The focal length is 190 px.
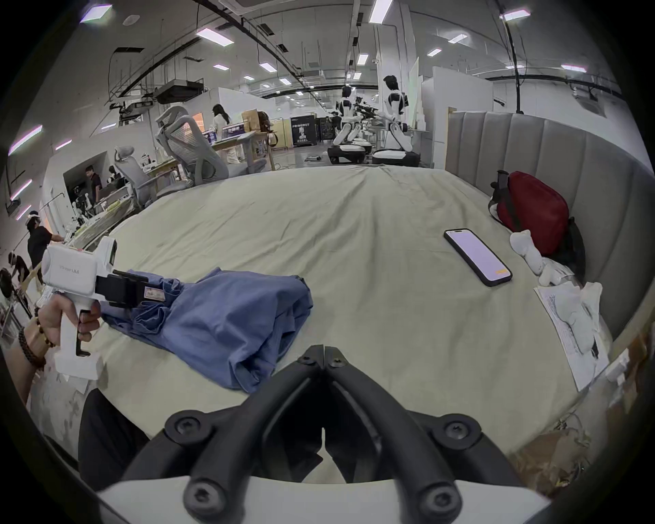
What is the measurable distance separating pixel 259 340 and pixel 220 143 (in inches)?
82.29

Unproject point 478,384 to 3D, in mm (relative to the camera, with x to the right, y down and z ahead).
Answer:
(161, 131, 137)

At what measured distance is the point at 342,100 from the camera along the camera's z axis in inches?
104.71

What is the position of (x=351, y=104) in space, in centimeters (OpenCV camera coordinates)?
(40.8, -274.0, 265.4)

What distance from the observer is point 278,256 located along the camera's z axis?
13.29 inches

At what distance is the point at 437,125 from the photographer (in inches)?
80.36

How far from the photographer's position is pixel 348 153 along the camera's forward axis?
316.8cm

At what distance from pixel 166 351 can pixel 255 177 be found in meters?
0.932

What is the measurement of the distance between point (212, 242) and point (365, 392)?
449mm

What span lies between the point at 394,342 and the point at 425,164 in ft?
11.117

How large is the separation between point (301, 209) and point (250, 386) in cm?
42.2

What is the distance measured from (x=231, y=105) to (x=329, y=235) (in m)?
7.785

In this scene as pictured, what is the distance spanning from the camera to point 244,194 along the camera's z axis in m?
0.669

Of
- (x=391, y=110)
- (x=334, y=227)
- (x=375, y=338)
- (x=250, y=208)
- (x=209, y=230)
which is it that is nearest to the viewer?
(x=375, y=338)

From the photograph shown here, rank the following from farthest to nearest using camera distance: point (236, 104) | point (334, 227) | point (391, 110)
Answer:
point (236, 104) → point (391, 110) → point (334, 227)

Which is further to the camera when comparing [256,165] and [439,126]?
[439,126]

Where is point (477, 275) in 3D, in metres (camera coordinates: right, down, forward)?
(0.252, 0.023, 0.265)

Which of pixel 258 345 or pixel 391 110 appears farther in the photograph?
pixel 391 110

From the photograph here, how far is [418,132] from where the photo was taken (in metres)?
2.640

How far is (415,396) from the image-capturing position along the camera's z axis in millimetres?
147

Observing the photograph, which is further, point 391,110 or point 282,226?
point 391,110

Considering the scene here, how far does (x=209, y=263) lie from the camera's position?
33.4 centimetres

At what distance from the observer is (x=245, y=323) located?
166 millimetres
